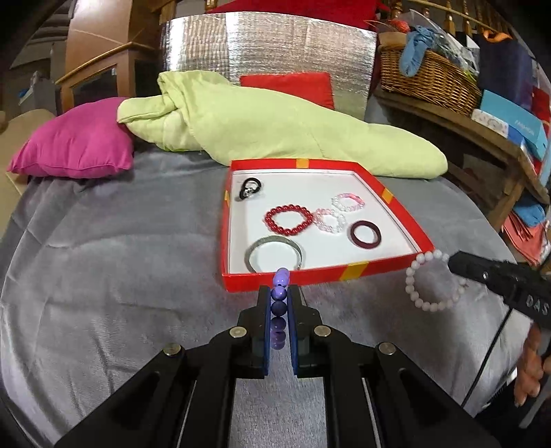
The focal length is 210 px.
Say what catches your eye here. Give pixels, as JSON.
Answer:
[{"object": "silver cuff bangle", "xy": [274, 253]}, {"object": "purple bead bracelet", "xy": [279, 307]}, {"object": "silver foil panel", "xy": [265, 48]}, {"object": "clear-pink bead bracelet", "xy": [331, 221]}, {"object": "dark maroon bangle", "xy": [366, 234]}]

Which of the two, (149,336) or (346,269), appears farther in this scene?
(346,269)

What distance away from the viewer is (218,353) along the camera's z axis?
0.218 feet

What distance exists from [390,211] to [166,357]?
356 millimetres

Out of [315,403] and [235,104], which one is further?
[235,104]

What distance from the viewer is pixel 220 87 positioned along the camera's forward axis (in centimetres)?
38.1

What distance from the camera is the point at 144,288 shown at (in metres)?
0.20

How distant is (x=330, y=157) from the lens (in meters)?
0.43

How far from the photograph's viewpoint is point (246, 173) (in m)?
0.39

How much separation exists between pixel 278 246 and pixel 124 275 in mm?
195

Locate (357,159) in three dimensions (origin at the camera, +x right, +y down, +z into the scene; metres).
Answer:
(0.186, -0.173, 0.427)

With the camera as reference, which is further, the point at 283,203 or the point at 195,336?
the point at 283,203

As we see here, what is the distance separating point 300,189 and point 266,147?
125 millimetres

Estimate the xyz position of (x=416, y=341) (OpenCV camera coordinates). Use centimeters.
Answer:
(14.5, 10.7, 16.2)

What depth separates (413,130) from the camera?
88.7cm

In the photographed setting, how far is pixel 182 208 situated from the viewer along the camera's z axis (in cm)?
31.0

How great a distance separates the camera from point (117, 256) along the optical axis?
0.22m

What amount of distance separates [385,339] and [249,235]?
199mm
